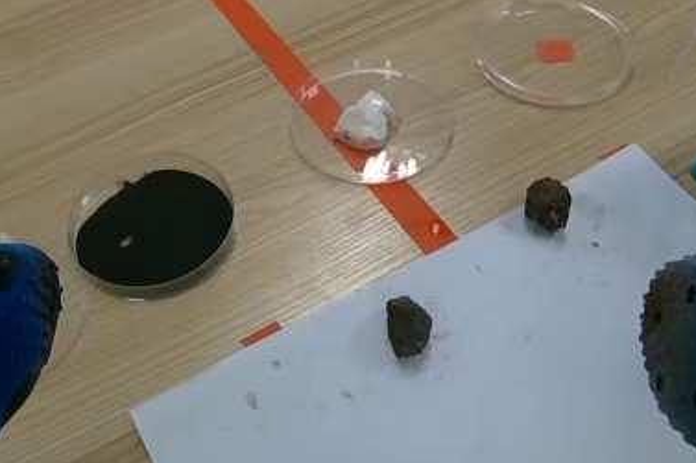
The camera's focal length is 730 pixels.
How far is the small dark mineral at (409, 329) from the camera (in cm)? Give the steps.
Real size ~ 2.7 cm
Opposite edges: (407, 295), (411, 354)
Size in the image = sqrt((411 - 407)**2 + (354 - 295)**2) = 59 px
Depth = focal length * real size / size in the image = 730 * 2.7 / 59 = 33.4 cm
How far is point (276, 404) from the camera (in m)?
0.33
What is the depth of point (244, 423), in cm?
32.4
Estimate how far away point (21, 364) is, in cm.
10.7
